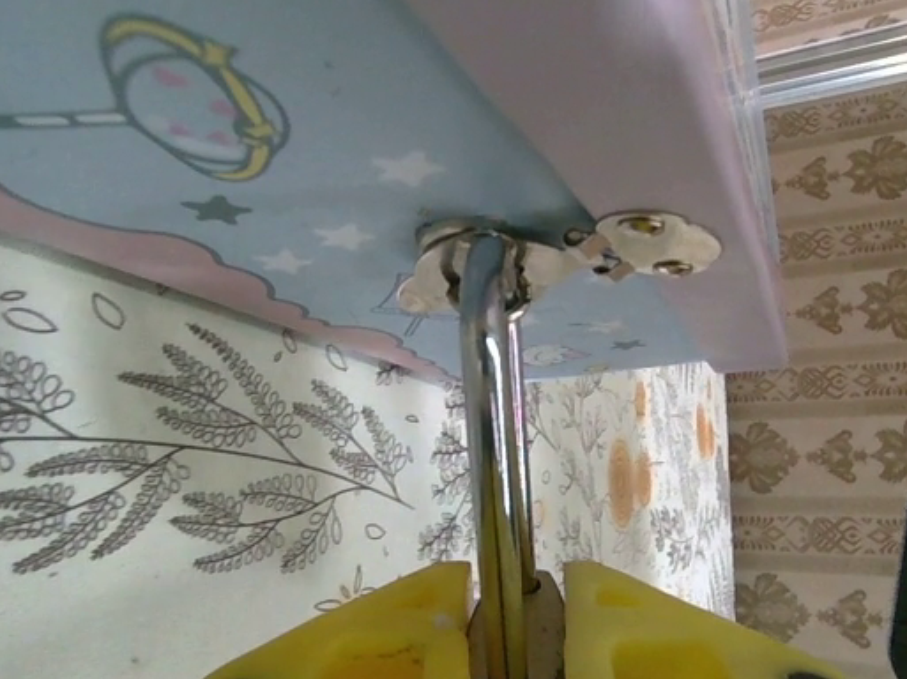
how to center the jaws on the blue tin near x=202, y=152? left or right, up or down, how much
Translate 2.9 cm to the left and 6.1 cm up.
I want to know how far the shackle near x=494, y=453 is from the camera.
Close to 6.8 cm.
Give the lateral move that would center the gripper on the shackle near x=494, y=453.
0.3 cm to the left to line up with the shackle near x=494, y=453.
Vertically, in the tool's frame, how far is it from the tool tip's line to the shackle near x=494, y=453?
Roughly 3.2 cm up.
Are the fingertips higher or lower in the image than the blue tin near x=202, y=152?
The fingertips are lower in the image.
